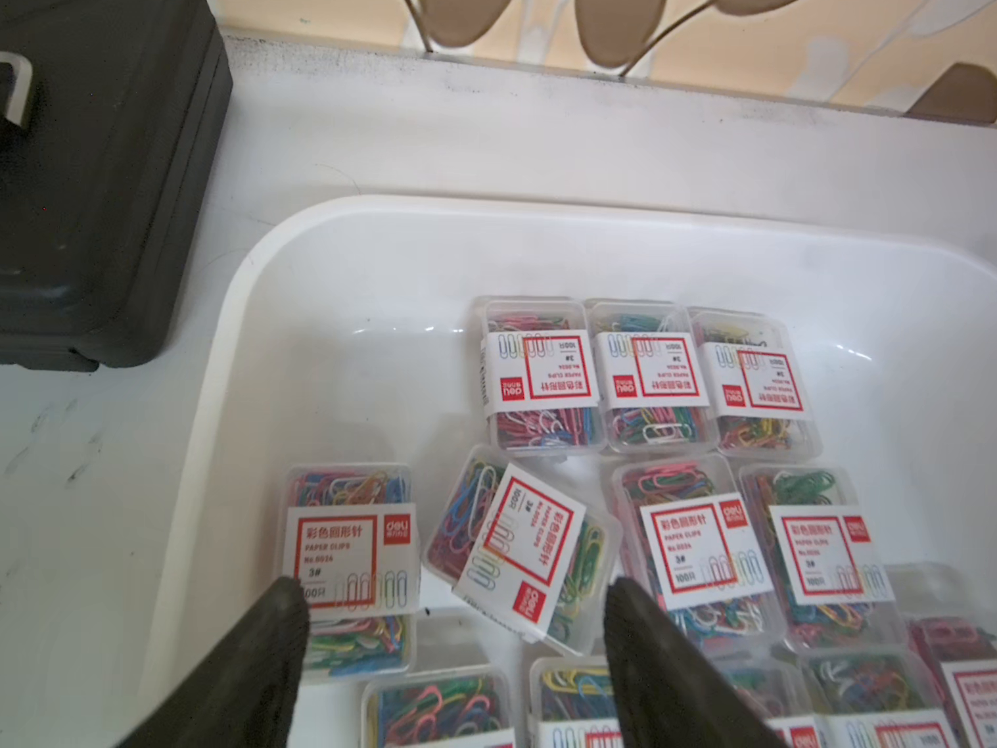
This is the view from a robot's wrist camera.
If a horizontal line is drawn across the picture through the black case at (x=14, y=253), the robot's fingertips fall below it.
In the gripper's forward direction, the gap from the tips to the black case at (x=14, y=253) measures 8.7 centimeters.
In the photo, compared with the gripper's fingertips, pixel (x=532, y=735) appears lower.
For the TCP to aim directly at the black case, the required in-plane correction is 15.3 centimeters to the left and 4.8 centimeters up.
